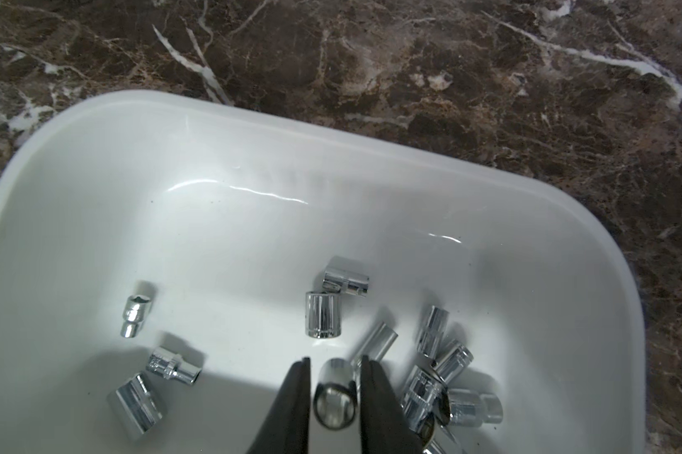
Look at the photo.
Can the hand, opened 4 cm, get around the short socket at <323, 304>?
Yes.
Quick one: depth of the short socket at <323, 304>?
Approximately 0.156 m.
